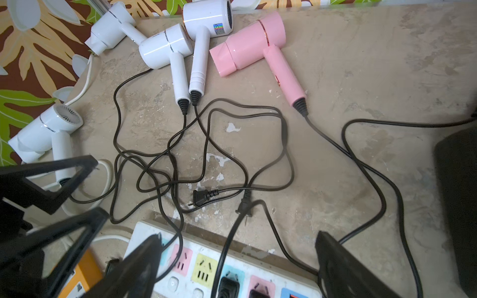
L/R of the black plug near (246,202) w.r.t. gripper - Right
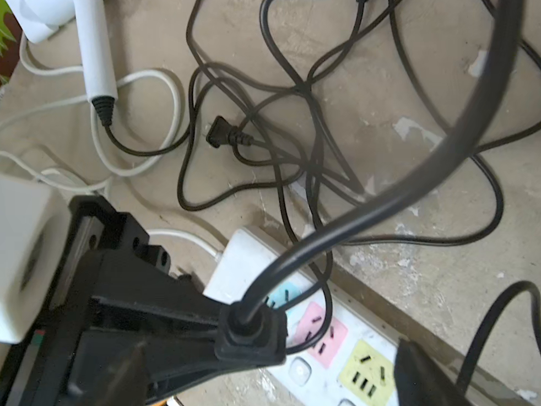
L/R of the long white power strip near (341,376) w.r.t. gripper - Right
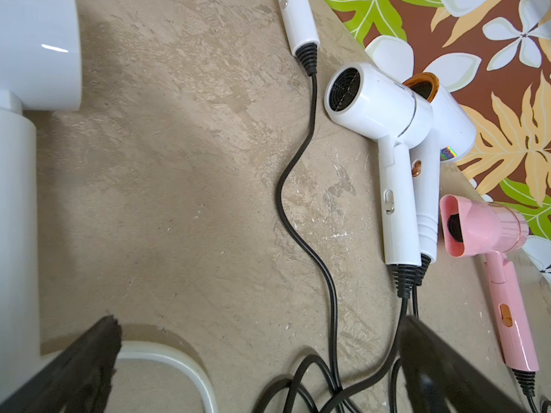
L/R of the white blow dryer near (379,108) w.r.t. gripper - Right
